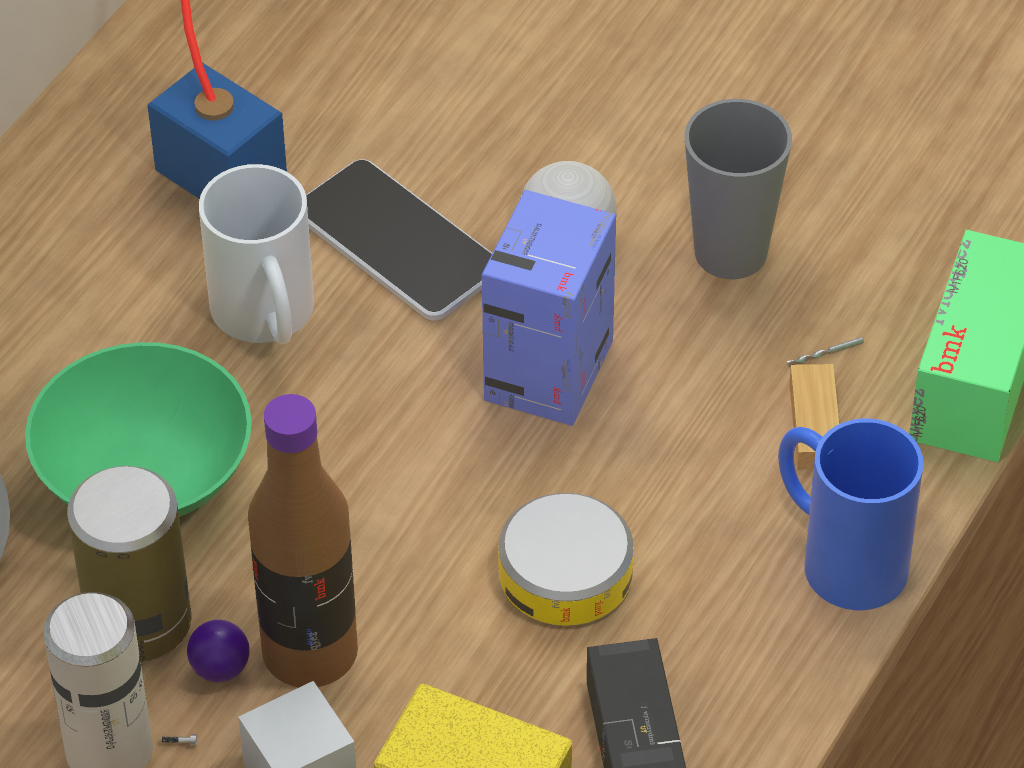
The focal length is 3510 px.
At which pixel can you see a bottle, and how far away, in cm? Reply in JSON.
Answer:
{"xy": [301, 554], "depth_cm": 206.6}

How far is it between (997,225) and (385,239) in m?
0.422

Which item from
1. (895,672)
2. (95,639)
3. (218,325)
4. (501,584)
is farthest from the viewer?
(895,672)

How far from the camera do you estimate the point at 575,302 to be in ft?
7.252

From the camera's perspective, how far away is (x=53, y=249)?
2406mm

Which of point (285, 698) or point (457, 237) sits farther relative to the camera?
point (457, 237)

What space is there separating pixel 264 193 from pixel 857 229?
411mm

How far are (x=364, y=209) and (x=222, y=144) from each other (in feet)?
0.368

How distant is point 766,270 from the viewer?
94.10 inches

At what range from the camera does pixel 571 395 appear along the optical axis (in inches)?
89.73

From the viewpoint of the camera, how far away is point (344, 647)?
2157 mm

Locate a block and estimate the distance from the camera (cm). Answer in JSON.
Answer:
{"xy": [812, 405], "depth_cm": 229.0}

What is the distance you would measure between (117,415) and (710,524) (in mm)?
395

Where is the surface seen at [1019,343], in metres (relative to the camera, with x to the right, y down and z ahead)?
(0.326, -0.026, 2.252)

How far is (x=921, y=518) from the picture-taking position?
2.253 metres

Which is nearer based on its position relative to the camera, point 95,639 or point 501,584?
point 95,639

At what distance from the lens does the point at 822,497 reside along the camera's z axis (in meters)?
2.145

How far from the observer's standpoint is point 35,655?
2.188m

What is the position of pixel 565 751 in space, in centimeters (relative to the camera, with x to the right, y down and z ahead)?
(3.2, 21.9, 209.3)
